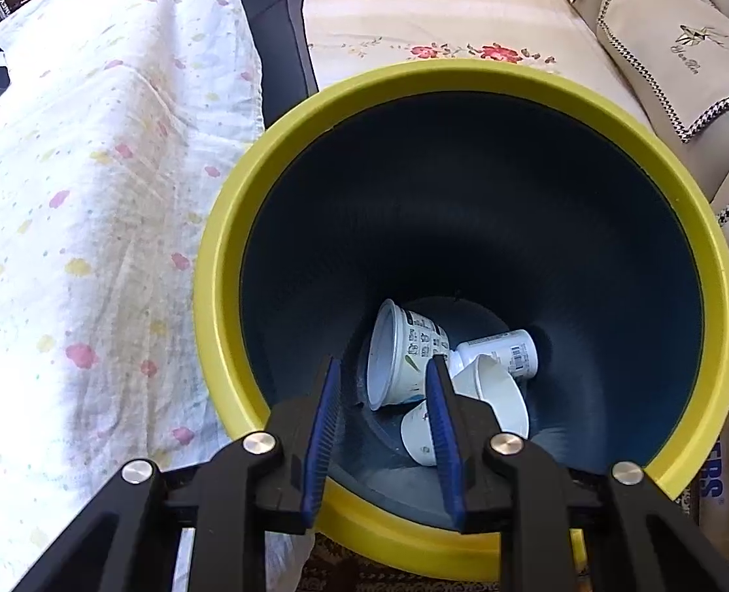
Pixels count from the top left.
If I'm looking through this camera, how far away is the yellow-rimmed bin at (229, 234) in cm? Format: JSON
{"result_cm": 15.1}
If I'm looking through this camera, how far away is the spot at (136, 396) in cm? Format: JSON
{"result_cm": 11.2}
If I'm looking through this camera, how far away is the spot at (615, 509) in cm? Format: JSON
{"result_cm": 5.6}
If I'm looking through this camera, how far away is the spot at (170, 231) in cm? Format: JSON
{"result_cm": 16.1}
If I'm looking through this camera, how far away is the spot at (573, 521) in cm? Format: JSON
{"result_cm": 6.2}
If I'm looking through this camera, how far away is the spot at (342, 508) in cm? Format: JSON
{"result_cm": 10.7}
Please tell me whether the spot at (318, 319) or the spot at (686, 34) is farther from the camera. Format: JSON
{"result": "spot at (686, 34)"}
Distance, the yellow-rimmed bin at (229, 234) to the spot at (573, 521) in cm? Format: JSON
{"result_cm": 14.6}
